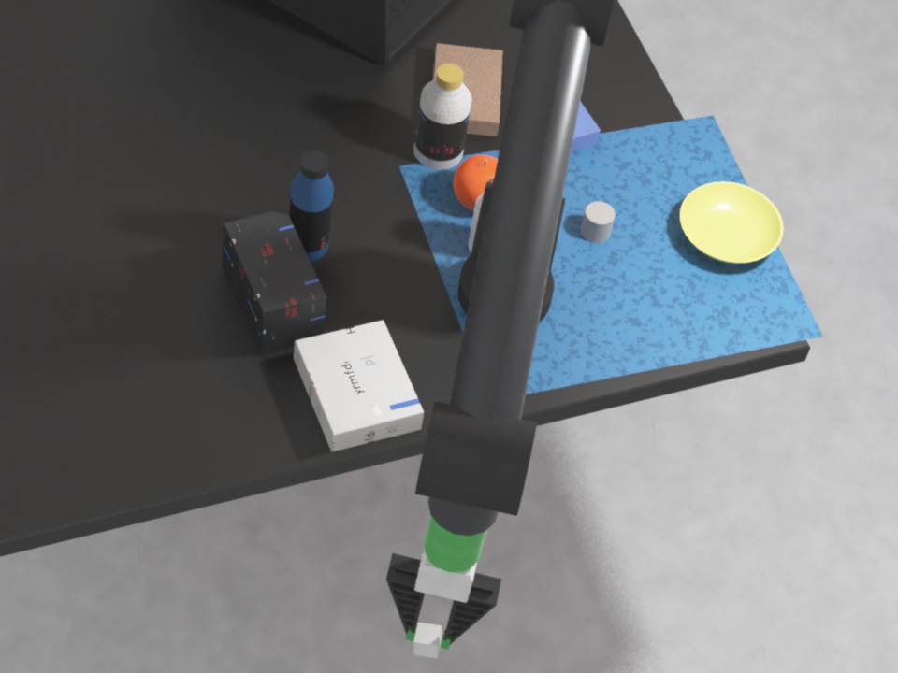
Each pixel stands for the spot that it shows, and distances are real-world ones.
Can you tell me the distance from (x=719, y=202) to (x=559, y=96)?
0.69 metres

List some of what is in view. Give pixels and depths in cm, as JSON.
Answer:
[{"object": "box", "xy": [273, 280], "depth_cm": 232.0}, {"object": "bowl", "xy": [731, 222], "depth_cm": 253.5}]

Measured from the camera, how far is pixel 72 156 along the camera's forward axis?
8.187 ft

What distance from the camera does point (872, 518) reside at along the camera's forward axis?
318.3cm

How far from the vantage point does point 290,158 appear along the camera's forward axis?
2529 millimetres

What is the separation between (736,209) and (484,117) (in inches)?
12.42

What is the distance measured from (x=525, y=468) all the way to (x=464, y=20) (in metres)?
1.05

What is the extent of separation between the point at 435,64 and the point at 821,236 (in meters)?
1.10

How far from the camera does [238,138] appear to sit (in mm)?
2539

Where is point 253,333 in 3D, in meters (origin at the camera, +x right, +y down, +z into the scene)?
(-0.211, -0.004, 2.358)

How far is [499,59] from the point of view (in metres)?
2.63

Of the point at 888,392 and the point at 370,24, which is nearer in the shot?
the point at 370,24

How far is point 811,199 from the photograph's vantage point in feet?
11.64

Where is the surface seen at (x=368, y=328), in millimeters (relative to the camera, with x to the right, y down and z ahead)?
(-87, -9, 2350)

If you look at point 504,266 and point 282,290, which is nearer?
point 504,266

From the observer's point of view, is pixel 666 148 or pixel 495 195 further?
pixel 666 148

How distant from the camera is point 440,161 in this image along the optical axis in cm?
253.1

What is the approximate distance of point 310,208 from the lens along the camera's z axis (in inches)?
93.25
